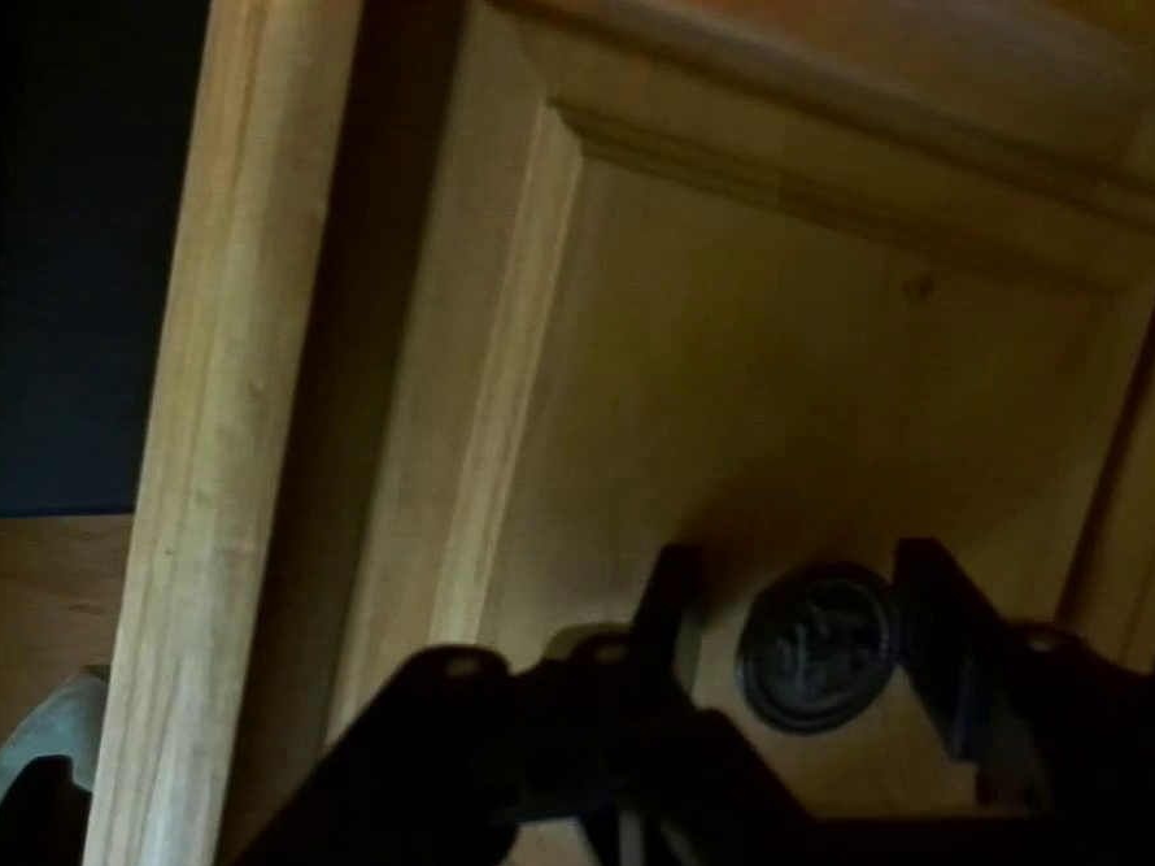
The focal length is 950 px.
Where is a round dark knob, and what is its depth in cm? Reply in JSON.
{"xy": [823, 627], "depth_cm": 15.6}
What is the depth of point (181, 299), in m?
0.141
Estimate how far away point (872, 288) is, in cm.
16.6
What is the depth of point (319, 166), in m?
0.132
